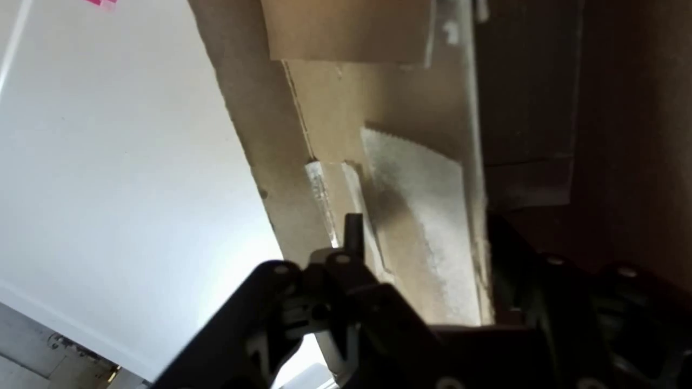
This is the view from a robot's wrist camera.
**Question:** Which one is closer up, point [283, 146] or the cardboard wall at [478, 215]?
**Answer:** The cardboard wall at [478, 215].

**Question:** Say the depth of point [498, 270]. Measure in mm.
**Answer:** Roughly 144 mm.

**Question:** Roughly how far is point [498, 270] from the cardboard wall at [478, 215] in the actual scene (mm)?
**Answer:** Roughly 45 mm.

